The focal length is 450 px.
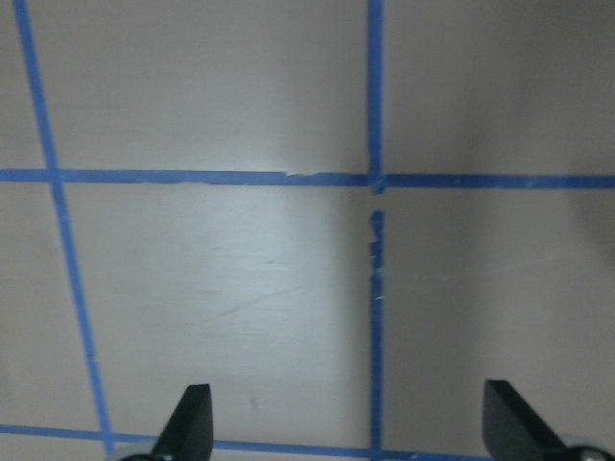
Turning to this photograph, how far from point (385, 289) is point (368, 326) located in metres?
0.034

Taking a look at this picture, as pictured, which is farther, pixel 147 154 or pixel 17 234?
pixel 17 234

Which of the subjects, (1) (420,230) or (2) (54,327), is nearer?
(1) (420,230)

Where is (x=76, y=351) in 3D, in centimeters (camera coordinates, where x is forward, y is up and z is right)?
(38.0, -10.1, -19.9)

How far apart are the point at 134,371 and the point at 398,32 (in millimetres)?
336

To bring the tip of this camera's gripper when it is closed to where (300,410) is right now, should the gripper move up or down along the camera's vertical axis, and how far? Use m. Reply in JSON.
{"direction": "down", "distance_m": 0.093}

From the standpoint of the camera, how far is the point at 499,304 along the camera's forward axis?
33.2cm

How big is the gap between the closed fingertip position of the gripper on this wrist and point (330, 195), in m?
0.181

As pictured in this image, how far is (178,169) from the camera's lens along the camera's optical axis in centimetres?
32.5

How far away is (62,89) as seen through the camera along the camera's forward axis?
315 millimetres

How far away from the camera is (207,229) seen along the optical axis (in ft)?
1.104

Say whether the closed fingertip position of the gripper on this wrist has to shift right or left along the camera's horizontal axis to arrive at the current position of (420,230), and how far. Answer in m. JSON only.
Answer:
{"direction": "right", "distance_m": 0.067}

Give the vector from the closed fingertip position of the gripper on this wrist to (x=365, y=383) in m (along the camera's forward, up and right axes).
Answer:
(0.203, -0.066, 0.033)

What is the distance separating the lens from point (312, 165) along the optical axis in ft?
1.034

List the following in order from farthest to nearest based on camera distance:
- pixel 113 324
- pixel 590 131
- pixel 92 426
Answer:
pixel 92 426
pixel 113 324
pixel 590 131

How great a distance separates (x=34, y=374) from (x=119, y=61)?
280 mm

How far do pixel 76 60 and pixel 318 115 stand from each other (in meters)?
0.173

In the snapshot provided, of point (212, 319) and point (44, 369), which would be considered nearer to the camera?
point (212, 319)

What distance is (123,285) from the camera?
0.357m

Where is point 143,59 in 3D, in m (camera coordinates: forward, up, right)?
(0.304, 0.119, -0.114)

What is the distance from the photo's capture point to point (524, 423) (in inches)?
4.59

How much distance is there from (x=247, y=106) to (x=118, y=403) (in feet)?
0.927

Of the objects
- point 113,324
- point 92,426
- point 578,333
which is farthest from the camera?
point 92,426

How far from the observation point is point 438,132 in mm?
301

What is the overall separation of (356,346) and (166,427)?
249 millimetres

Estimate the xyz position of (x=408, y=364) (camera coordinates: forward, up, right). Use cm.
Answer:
(35.4, -10.5, 7.8)

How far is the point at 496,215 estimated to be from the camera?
313mm
